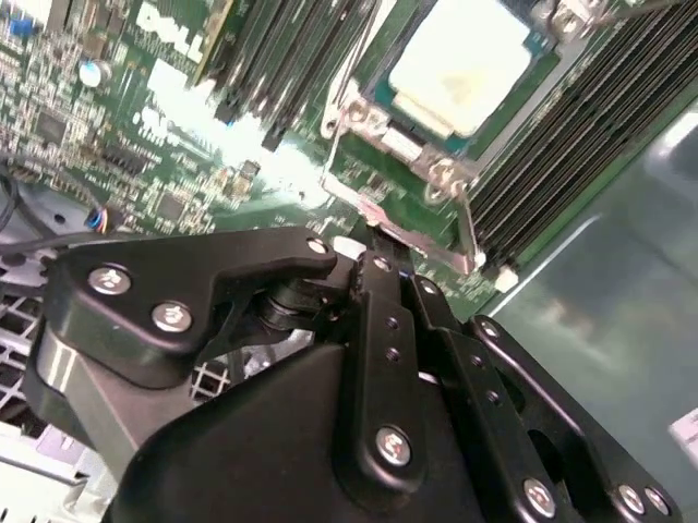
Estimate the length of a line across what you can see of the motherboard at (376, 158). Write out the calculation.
True size ≈ 27.3 cm
Edge pixels: (24, 158), (630, 158)
Size in the image = 630 − 24 = 606 px
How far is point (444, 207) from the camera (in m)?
0.205
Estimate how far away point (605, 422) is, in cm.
14.8
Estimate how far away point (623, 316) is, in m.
0.162
